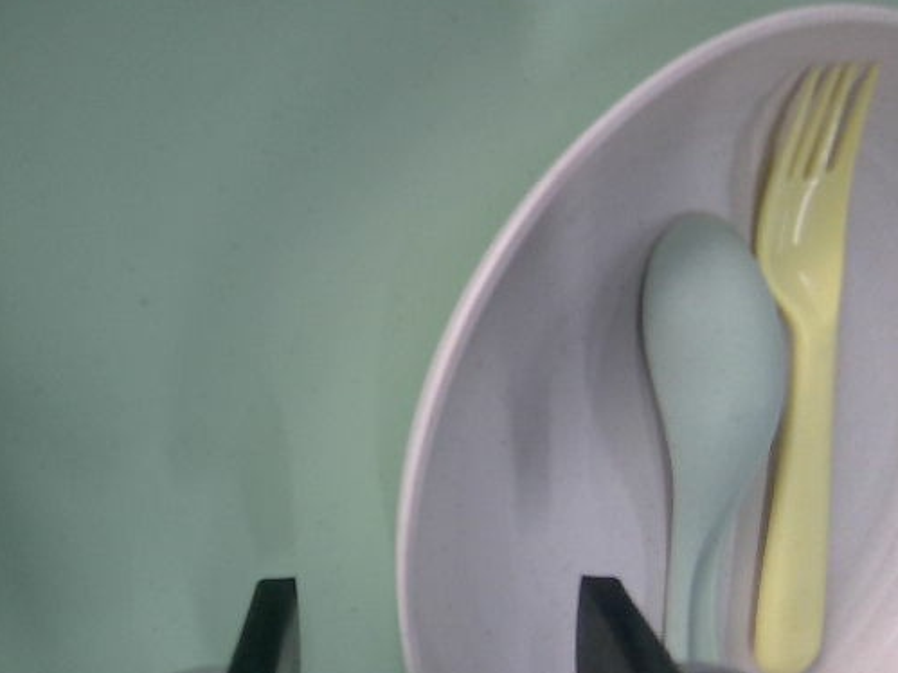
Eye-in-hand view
How far does the fork at pixel (803, 211) lie from the point of view of this shot? 196 millimeters
Along the tool's pointing axis, how far past the tip is the plate at pixel (535, 488)? 39 millimeters
Relative to the gripper, how far over to the left or right is the fork at pixel (803, 211)? Right by 86 millimeters
For alignment with the plate at pixel (535, 488), is a left correction of the hand required? Reply YES or NO. NO
In the end effector frame, what up/down move lines me up with the fork at pixel (803, 211)? Up by 79 millimeters
